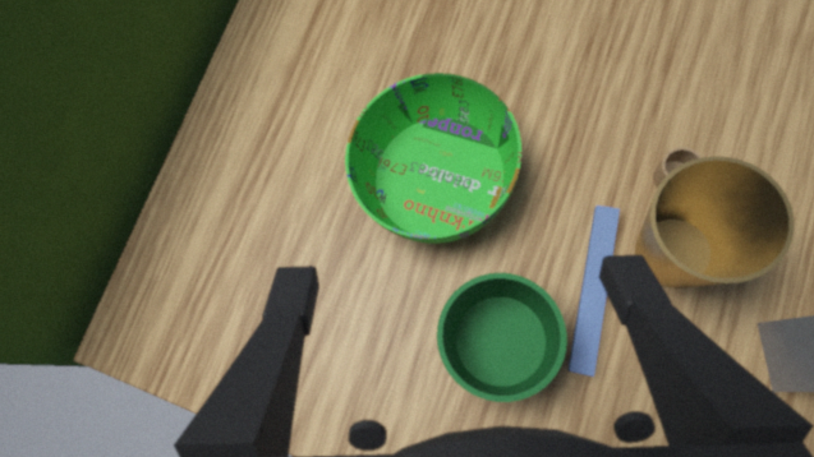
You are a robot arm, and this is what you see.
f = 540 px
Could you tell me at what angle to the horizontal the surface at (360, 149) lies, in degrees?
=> 80
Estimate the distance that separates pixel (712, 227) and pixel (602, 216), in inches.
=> 3
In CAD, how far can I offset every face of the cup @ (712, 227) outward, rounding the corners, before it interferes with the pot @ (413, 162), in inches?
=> 4
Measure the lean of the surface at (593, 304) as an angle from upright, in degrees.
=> 90
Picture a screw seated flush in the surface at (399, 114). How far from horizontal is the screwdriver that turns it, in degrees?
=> 15
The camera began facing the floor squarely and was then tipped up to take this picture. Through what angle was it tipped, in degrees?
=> 18
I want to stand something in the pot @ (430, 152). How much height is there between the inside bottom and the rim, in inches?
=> 2
